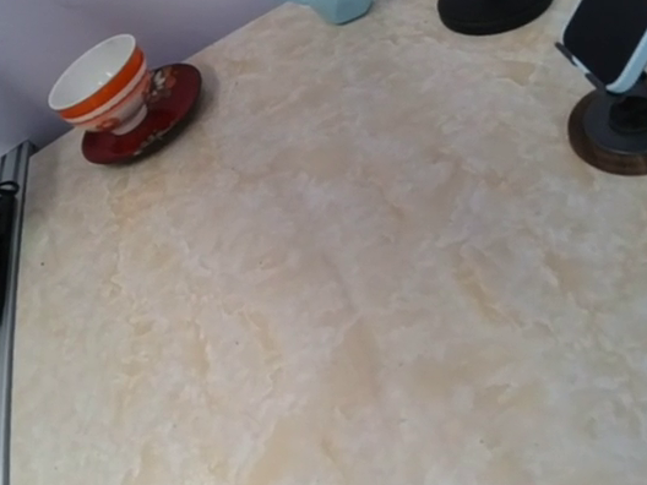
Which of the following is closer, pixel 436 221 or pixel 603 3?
pixel 603 3

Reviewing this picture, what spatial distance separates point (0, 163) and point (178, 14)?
1.051ft

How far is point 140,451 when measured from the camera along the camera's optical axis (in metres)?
0.410

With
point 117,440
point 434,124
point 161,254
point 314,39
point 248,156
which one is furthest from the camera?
point 314,39

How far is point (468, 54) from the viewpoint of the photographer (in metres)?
0.540

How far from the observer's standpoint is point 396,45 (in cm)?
59.1

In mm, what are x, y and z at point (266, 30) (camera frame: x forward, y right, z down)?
(714, -66, -251)

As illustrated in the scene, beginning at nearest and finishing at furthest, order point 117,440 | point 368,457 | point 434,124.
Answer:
point 368,457 < point 117,440 < point 434,124

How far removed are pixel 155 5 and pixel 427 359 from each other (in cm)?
58.6

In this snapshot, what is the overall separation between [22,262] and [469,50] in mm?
494

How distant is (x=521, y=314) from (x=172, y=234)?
31.2 cm

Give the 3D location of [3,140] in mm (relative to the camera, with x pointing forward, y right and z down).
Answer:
(791, -440, -140)

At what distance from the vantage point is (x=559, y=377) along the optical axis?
33.4cm

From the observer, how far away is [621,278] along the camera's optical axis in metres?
0.355

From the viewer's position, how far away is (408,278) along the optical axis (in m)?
0.417

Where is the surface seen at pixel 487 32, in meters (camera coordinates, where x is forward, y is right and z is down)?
(0.545, 0.150, -0.191)

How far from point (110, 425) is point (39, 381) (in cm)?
10.3

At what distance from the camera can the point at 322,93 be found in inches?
23.10

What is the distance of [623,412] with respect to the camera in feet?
1.011

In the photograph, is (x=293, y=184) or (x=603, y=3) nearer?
(x=603, y=3)

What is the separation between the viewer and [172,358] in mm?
453

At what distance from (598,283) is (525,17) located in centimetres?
28.6

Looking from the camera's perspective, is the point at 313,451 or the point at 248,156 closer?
the point at 313,451
